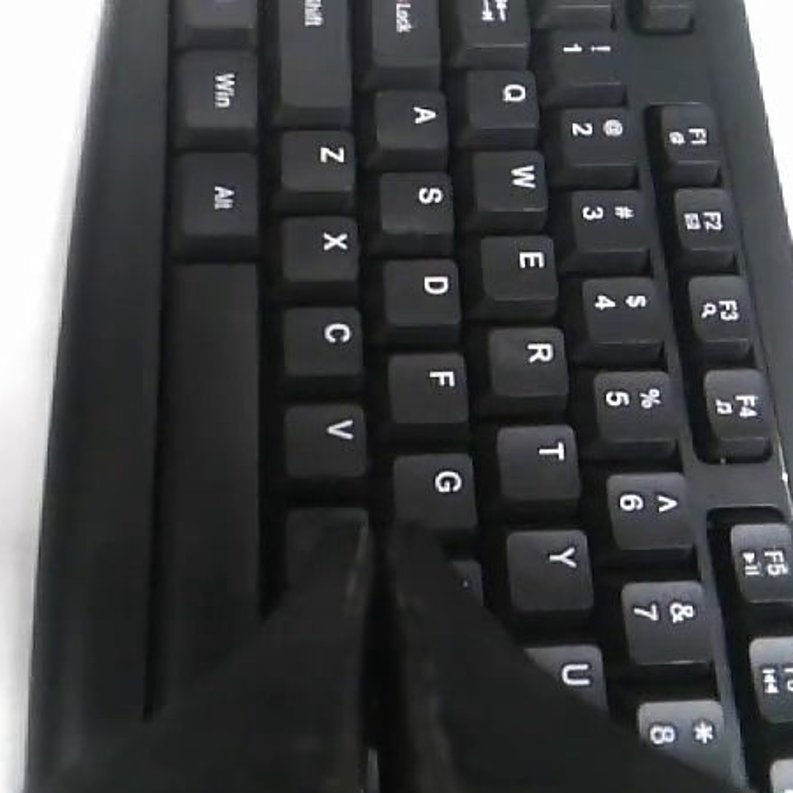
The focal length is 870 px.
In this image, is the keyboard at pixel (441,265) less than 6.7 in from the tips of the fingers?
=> Yes
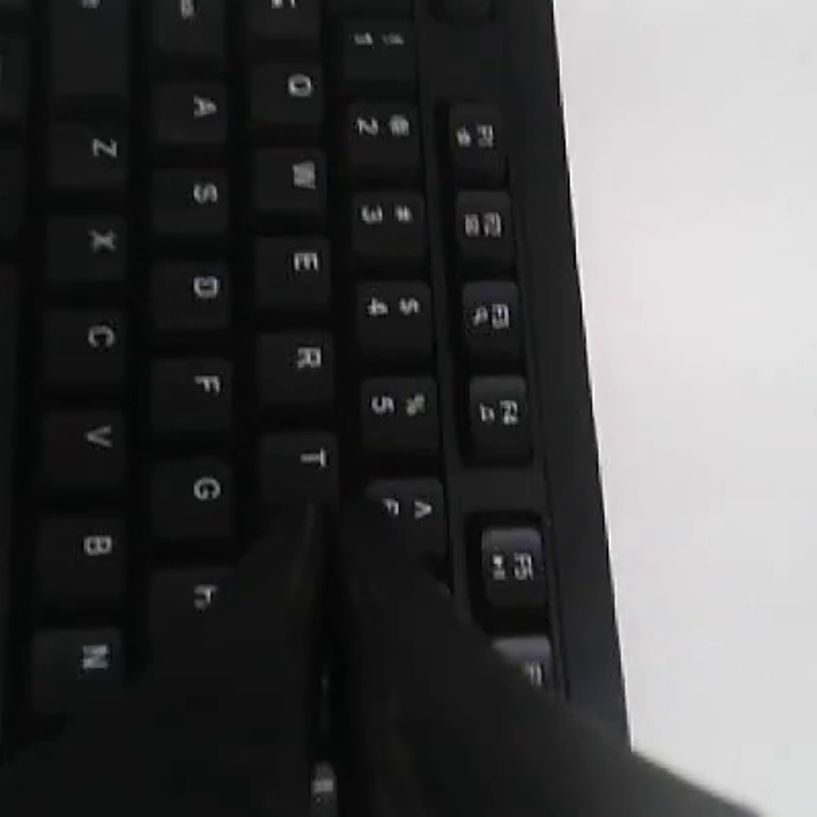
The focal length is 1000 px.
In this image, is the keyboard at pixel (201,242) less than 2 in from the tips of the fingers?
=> No
